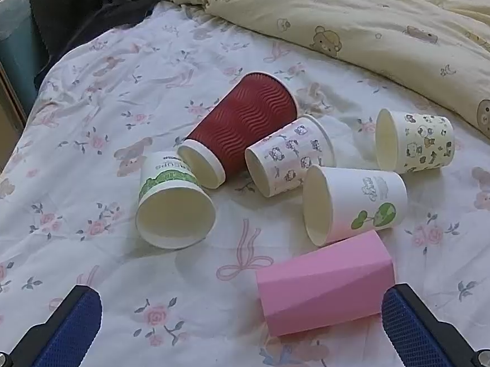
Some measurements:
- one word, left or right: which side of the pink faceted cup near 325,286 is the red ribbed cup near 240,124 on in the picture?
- left
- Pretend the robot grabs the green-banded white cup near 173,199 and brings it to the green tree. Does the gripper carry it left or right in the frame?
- right
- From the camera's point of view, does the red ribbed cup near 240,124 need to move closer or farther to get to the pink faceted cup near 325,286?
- closer
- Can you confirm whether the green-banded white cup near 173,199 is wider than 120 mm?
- no
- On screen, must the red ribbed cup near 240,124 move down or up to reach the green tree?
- down
